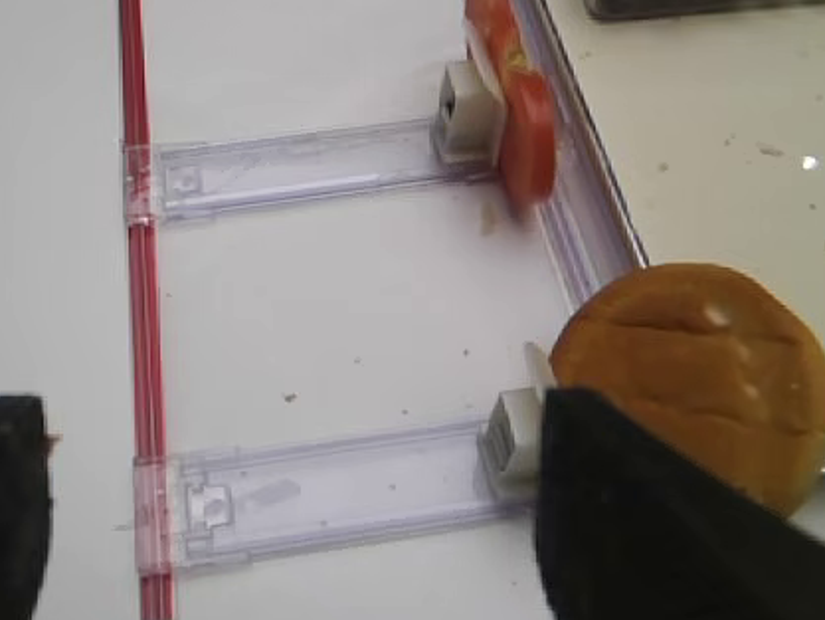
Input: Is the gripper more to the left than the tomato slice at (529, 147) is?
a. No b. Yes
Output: b
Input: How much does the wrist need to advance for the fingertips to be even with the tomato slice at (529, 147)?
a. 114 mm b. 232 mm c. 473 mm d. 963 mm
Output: b
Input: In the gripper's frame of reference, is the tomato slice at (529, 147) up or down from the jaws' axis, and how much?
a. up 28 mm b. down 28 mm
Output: b
